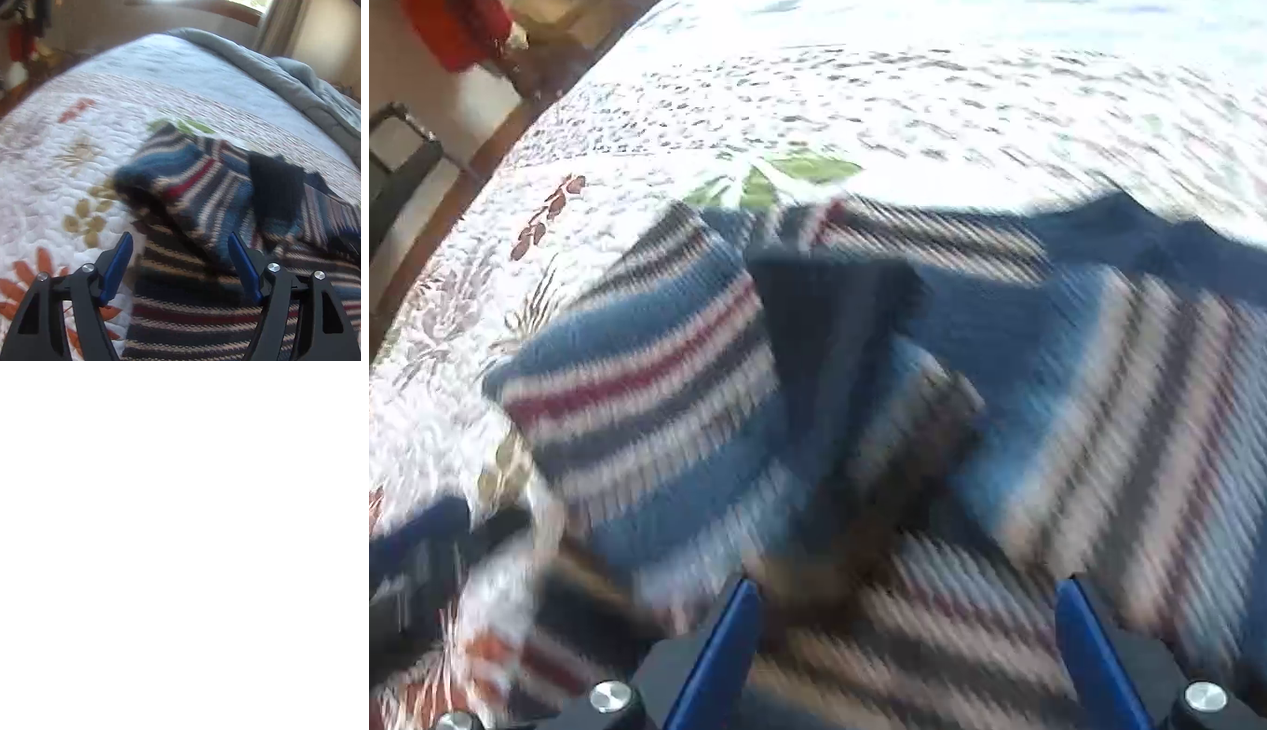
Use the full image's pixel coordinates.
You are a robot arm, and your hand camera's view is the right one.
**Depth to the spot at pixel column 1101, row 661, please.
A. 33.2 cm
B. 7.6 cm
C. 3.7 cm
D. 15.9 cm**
B

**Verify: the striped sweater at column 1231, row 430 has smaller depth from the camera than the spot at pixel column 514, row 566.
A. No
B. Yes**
B

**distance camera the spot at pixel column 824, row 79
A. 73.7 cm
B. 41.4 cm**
B

